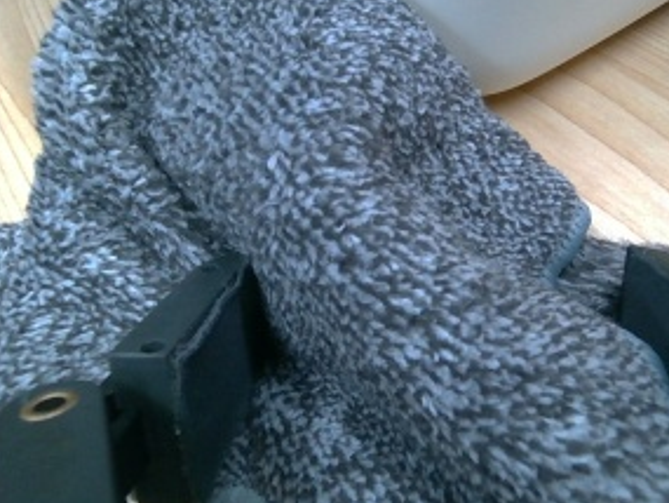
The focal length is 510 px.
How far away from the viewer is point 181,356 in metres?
0.062

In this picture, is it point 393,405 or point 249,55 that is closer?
point 393,405

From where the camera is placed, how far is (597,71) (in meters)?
0.138

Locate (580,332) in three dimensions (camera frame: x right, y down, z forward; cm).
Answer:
(3.0, 1.0, 5.9)

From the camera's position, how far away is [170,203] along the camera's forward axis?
86 mm

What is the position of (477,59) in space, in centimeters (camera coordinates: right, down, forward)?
(3.6, -4.8, 12.4)

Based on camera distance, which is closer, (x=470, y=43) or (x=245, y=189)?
(x=245, y=189)

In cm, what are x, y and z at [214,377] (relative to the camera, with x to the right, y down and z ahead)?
(-1.5, 1.6, 6.9)

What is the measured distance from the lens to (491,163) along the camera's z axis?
0.293 ft

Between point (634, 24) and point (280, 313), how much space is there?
0.473 ft

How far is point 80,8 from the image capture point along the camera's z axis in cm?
9.3

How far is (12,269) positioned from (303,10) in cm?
6.7

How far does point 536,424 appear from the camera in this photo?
52 mm

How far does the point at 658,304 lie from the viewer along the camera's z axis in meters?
0.073

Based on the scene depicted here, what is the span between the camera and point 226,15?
92mm

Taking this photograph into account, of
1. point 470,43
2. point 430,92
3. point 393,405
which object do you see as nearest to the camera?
point 393,405

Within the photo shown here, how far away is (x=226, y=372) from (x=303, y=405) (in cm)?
1.2

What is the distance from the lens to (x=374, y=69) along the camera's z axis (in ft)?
0.260

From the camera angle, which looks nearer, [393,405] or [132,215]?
[393,405]

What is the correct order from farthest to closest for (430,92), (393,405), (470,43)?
(470,43)
(430,92)
(393,405)

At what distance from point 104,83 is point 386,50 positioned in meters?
0.048

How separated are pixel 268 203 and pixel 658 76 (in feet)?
0.408
